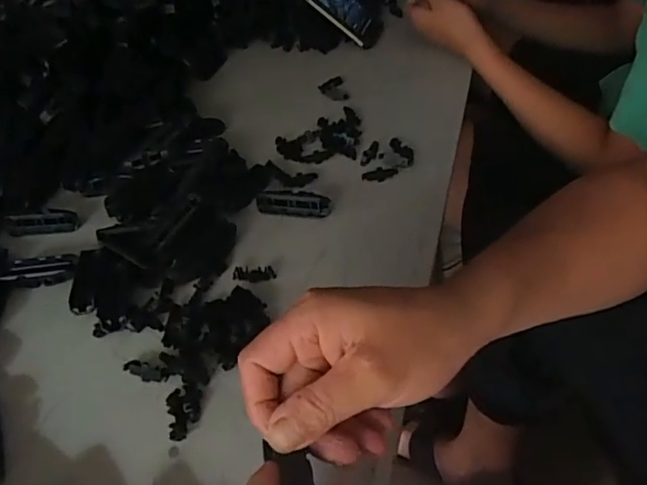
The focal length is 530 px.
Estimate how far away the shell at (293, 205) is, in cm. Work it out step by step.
Endpoints: (255, 200), (331, 205)
True span ≈ 7.2 cm
Apparent span = √((331 − 255)² + (205 − 200)²) = 76 px
Depth = focal length × true span ÷ apparent span = 530 × 7.2 ÷ 76 = 50.2 cm
